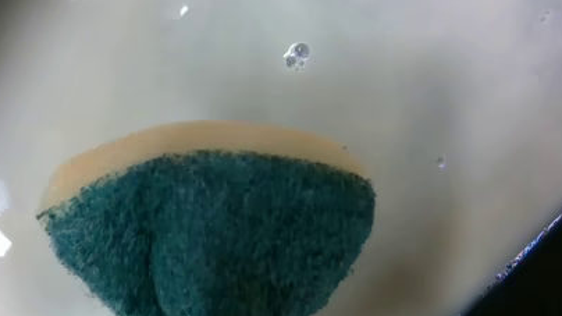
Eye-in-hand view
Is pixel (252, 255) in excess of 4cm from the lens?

yes

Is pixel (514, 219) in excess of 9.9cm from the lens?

yes

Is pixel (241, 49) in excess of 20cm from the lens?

no

